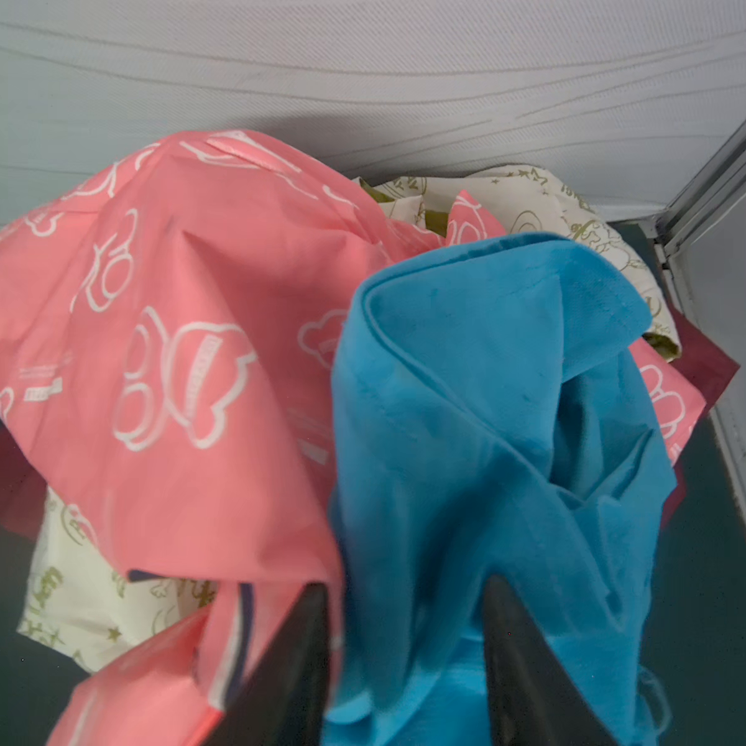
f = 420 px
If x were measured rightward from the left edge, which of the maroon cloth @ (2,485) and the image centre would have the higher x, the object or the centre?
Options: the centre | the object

the centre

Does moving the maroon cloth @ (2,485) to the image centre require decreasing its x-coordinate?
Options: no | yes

no

